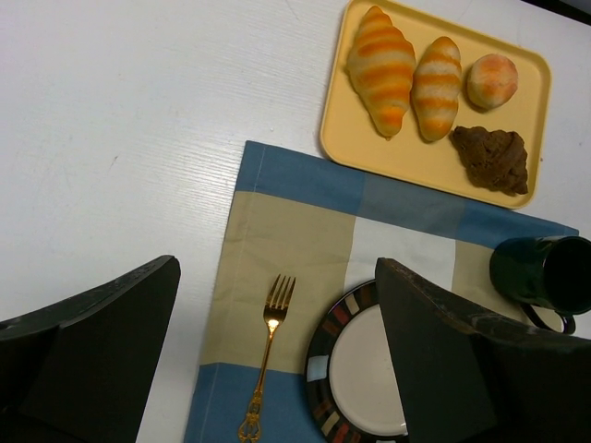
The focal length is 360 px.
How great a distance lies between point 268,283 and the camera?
16.46 inches

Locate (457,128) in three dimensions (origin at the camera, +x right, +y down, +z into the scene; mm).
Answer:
(217, -123, 461)

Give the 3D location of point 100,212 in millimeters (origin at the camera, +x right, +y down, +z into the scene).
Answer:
(-204, -13, 391)

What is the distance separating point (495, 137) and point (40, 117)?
0.53m

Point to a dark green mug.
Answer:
(545, 271)

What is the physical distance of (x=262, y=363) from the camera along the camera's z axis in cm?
41.3

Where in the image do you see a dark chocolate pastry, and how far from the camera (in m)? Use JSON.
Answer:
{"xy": [491, 157], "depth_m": 0.444}

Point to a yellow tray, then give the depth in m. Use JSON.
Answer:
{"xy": [343, 129], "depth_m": 0.445}

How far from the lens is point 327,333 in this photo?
1.353ft

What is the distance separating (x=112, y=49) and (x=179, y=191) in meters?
0.18

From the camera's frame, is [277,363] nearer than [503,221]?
Yes

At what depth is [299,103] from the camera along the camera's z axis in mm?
438

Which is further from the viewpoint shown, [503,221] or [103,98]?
[503,221]

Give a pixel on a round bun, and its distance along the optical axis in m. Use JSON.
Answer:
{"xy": [491, 80], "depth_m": 0.450}

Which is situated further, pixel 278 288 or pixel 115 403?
pixel 278 288

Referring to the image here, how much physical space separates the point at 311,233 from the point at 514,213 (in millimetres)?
283

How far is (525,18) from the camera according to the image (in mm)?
506

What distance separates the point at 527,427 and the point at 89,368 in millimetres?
92

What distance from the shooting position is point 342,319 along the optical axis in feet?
1.37

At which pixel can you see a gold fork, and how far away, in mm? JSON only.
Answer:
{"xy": [265, 354], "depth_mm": 414}

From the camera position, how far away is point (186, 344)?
0.40m

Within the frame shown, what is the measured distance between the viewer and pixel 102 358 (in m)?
0.09
